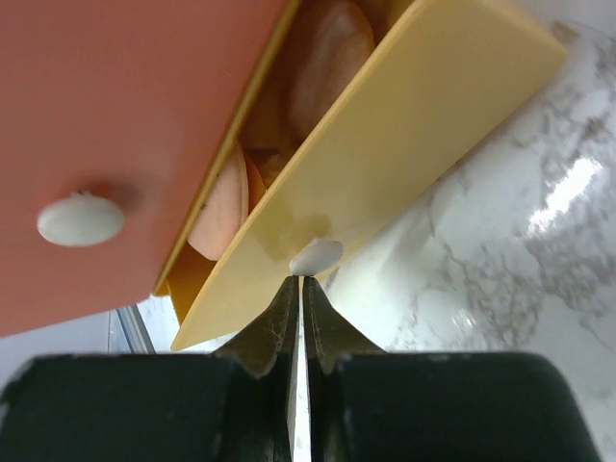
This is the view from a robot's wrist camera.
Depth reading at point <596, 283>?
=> 107 mm
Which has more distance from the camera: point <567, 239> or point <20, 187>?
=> point <567, 239>
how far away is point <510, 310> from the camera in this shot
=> 127 mm
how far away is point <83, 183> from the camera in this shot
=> 99 mm
